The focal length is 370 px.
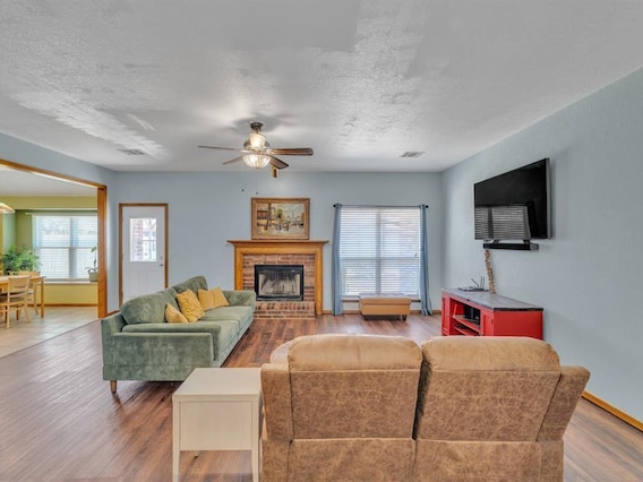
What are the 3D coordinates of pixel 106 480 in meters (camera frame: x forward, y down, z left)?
(2.11, 1.39, 1.25)

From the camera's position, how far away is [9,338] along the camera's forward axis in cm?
512

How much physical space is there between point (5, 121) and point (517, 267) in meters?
5.84

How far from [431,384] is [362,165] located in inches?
194

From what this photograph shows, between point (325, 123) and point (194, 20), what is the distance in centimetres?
200

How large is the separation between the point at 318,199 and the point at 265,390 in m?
5.39

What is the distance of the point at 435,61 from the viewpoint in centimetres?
257

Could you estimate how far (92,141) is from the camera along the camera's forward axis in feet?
15.2

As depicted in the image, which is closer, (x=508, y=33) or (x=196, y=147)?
(x=508, y=33)

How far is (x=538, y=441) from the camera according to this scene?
182cm

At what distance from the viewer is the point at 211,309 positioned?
5029mm

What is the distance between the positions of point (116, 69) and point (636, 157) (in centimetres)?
385

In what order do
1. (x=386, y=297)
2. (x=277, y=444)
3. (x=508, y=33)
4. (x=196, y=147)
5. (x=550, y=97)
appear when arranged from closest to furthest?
(x=277, y=444), (x=508, y=33), (x=550, y=97), (x=196, y=147), (x=386, y=297)

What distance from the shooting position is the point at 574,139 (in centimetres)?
342

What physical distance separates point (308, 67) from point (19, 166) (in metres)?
4.14

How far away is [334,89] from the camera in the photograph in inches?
119

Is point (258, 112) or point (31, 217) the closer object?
point (258, 112)

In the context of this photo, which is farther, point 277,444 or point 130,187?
point 130,187

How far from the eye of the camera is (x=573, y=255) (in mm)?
3435

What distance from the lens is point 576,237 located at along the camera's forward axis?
11.1ft

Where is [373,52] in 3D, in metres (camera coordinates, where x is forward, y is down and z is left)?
(2.44, -1.24, -0.34)

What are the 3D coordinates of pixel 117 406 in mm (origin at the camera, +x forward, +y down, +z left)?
(3051, 1388, 1714)

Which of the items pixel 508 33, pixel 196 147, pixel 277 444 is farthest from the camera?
pixel 196 147
